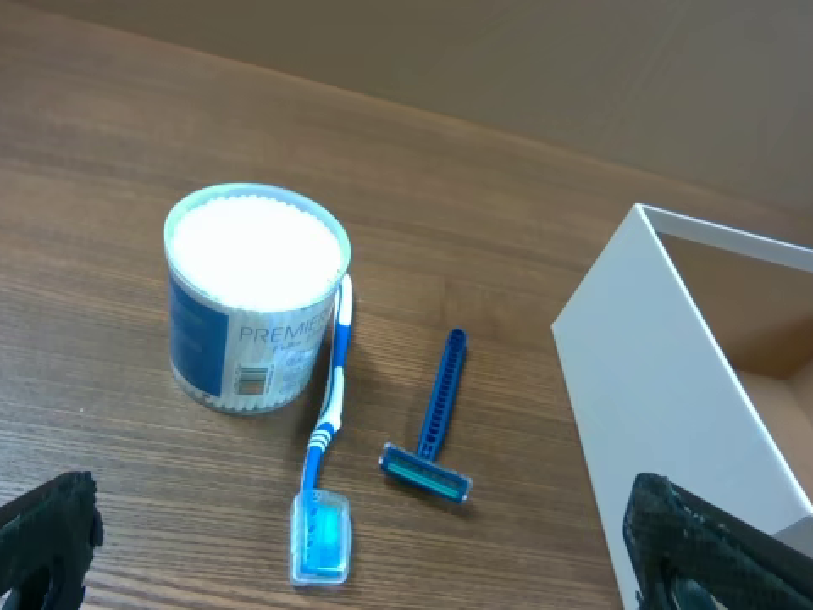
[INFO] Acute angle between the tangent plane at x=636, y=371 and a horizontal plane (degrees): 90
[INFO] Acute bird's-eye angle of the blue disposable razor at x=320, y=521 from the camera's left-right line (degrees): 86
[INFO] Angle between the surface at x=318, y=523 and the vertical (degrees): 82
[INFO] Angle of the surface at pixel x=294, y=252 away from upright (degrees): 85
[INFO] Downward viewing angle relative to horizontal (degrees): 40
